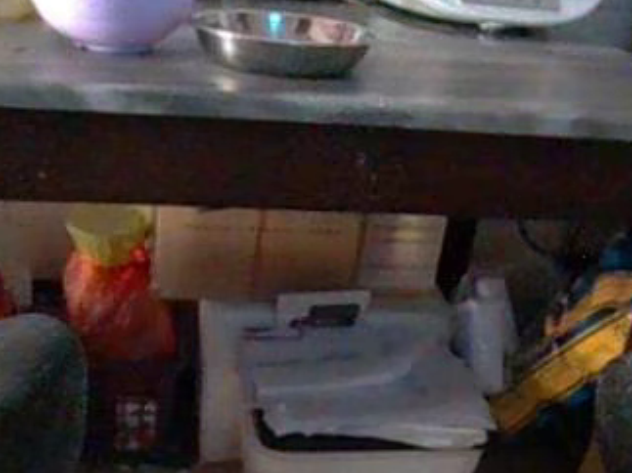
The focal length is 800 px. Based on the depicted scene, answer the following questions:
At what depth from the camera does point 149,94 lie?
54.0 centimetres

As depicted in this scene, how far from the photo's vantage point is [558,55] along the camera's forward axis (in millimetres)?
862

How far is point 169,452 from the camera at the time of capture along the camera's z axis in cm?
123.2

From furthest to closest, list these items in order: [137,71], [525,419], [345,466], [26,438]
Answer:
[525,419], [345,466], [137,71], [26,438]

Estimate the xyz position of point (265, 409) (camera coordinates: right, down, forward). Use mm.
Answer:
(-65, 217, 975)

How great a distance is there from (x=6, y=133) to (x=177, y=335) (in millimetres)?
694

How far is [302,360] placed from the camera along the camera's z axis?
42.04 inches

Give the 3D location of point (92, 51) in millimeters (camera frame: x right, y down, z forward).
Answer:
(-175, -143, 632)

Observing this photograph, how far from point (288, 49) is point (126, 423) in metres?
0.787

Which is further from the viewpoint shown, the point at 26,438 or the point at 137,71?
the point at 137,71

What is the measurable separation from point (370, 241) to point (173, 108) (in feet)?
2.147

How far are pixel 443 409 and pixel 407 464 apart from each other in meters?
0.087

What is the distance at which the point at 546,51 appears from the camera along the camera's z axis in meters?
0.883

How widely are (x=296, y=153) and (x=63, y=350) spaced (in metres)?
0.496

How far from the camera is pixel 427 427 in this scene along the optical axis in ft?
3.250

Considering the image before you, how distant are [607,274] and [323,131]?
2.127ft

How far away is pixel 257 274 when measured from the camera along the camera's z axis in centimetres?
112.3

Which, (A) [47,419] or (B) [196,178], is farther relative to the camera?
(B) [196,178]

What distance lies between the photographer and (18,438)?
7.6 cm

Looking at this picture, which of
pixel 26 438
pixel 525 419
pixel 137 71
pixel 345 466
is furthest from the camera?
pixel 525 419

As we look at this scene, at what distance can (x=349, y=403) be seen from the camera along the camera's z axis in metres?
1.011

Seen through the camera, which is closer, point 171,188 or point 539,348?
point 171,188

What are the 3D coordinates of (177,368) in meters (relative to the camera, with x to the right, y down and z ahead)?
(-0.213, 0.202, 1.190)
